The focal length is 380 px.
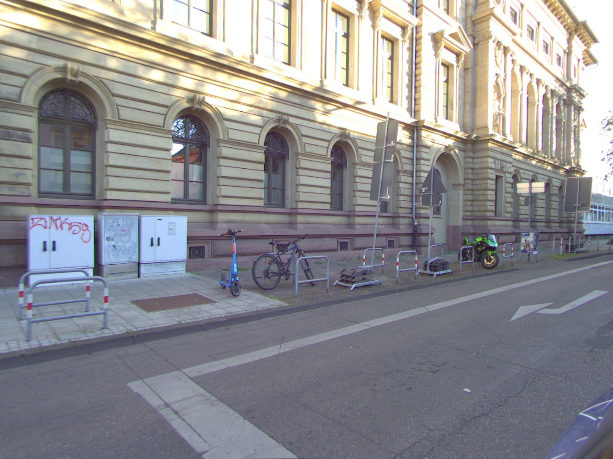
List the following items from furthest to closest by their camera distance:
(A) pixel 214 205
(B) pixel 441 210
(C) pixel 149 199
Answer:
1. (B) pixel 441 210
2. (A) pixel 214 205
3. (C) pixel 149 199

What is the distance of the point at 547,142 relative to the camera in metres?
28.5

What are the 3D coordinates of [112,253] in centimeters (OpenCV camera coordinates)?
(-426, 51, 816)

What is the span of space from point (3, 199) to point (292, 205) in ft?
26.1

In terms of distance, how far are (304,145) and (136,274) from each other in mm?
6825

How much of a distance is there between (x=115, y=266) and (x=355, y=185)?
9.29 meters

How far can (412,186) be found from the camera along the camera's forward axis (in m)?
17.3

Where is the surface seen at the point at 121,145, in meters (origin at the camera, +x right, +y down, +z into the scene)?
(-4.40, -1.92, 8.81)

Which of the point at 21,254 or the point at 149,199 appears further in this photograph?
the point at 149,199

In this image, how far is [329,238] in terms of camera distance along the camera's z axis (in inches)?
531

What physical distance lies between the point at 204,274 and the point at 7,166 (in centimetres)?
458

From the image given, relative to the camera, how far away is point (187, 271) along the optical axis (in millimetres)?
9707

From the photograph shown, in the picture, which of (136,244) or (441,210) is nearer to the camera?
(136,244)

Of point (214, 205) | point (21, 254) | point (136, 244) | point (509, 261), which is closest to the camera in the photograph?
point (21, 254)

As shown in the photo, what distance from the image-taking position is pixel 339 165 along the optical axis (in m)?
15.0

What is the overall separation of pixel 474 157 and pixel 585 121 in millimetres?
22497

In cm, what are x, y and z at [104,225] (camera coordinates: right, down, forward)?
(-437, -8, 802)

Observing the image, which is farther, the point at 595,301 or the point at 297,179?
the point at 297,179

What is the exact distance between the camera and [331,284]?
878cm

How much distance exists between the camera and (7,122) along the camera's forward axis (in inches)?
286

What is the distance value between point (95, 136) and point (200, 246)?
3.67m

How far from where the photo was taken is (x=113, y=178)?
8651mm

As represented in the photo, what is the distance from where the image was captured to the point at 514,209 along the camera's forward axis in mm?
23943
